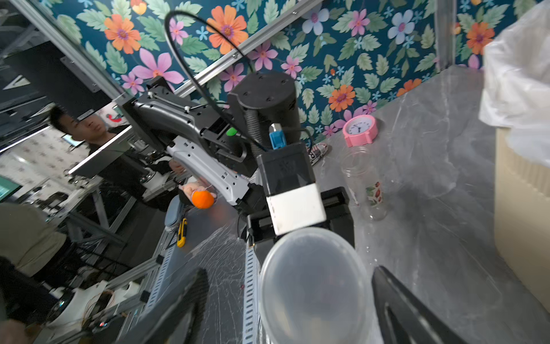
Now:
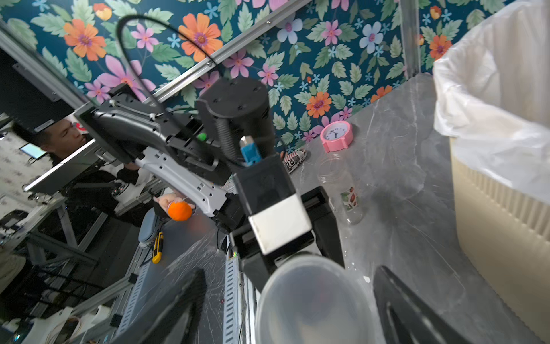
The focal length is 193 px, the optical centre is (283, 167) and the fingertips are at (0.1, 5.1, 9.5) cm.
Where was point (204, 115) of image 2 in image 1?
[235, 107]
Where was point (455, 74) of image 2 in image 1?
[511, 58]
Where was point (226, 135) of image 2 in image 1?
[254, 125]
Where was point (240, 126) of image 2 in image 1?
[267, 117]
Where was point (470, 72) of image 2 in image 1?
[527, 56]
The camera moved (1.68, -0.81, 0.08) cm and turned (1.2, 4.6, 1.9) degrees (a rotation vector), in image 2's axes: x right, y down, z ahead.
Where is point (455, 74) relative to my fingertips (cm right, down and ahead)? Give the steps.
Match in image 1: (511, 58)
Lens distortion: small, but non-square pixels can throw off triangulation
Depth ≈ 17.7 cm
Right of the camera ≈ 15.7 cm
Down from the camera ≈ -8.0 cm
Offset = (right, down, depth) − fingertips = (15.7, -8.0, 17.7) − (0.1, 5.1, 9.5) = (15.6, -13.1, 8.2) cm
Between the fingers? no
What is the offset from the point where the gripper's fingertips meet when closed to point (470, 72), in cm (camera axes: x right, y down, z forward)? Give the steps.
Match in image 1: (527, 56)
Lens distortion: small
Without the rotation = (527, 56) rotated by (-1.2, -4.6, -1.9) degrees = (485, 64)
Shift in x = 485 − 470 = 15 px
Pixels from centre = 485 − 283 = 202 px
Depth = (focal length × move right − pixels from centre × move ahead) / shift = (193 × 1.68 − 202 × 0.08) / 15 = (324.24 − 16.16) / 15 = 308.08 / 15 = 20.5 cm
Right of the camera ≈ 19.9 cm
Down from the camera ≈ -9.5 cm
Offset = (right, down, depth) − fingertips = (19.9, -9.5, 20.5) − (0.1, 5.1, 9.5) = (19.8, -14.6, 11.0) cm
Between the fingers? no
